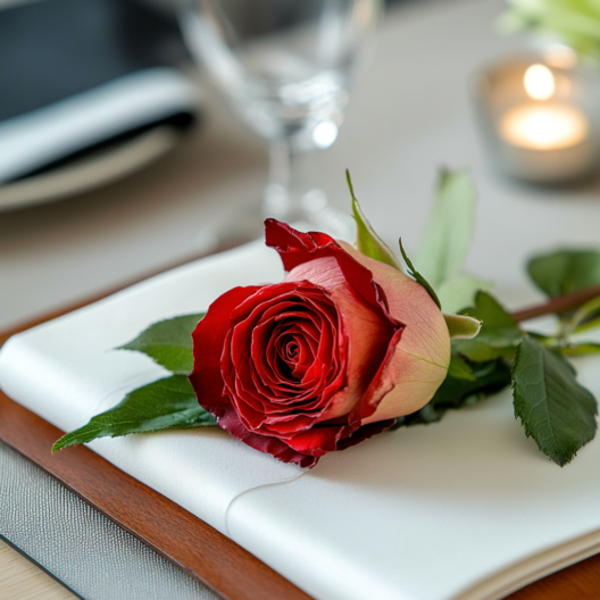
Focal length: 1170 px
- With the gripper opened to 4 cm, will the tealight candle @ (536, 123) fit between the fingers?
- No.
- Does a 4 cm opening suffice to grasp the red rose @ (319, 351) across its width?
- No.
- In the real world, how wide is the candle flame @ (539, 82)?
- 1.4 cm wide.
